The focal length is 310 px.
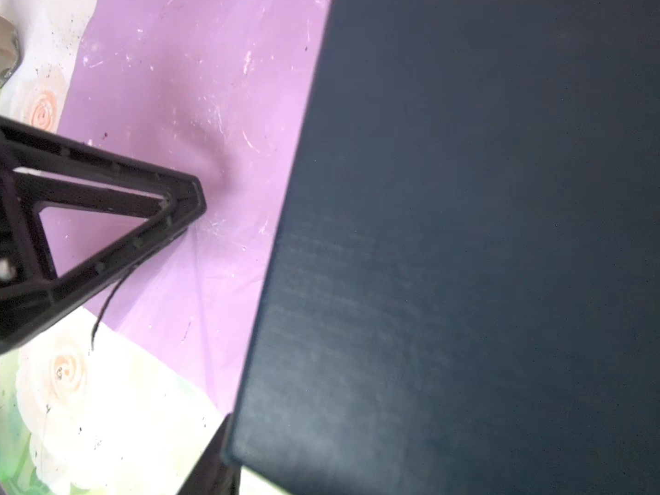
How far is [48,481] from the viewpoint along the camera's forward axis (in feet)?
0.58

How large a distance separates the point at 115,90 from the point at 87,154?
12.3cm

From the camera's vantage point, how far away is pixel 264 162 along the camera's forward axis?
146 mm

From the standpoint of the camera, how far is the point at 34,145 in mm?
87

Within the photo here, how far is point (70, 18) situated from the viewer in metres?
0.21

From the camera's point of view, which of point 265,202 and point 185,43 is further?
point 185,43

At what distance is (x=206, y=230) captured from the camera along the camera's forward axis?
15.4cm

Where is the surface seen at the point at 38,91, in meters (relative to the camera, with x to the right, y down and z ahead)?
(-0.221, -0.111, 0.215)

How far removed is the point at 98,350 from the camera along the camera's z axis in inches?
6.81

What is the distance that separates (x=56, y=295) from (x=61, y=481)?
176 mm

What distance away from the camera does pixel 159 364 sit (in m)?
0.16

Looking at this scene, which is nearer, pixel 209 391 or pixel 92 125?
pixel 209 391

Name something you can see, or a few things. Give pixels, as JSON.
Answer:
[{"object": "gift box", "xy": [486, 247]}]

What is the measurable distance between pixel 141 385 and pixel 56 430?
82 millimetres

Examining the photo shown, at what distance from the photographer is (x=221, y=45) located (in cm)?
16.1

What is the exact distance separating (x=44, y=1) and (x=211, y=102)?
0.20 meters

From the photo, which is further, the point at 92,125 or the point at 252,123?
the point at 92,125

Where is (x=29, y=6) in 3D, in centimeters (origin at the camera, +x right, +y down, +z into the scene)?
(-24.1, -18.2, 22.8)
